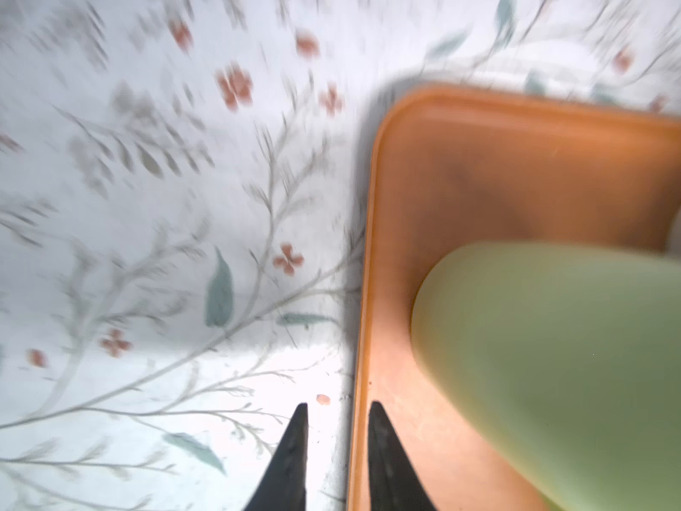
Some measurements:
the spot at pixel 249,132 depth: 5.4 inches.
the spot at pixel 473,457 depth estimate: 6.1 inches.
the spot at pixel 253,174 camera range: 5.4 inches.
